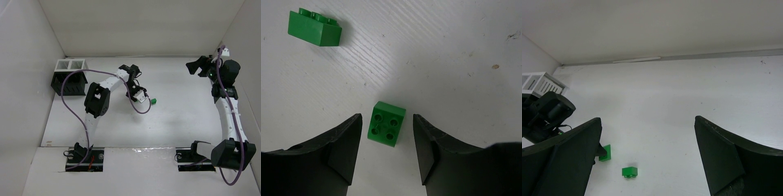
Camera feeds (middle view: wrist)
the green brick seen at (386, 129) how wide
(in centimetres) 3.1 centimetres
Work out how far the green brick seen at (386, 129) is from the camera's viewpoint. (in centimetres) 16.4 centimetres
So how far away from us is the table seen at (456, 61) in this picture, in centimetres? 14.9 centimetres
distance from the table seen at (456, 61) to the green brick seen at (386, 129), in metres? 0.095 metres
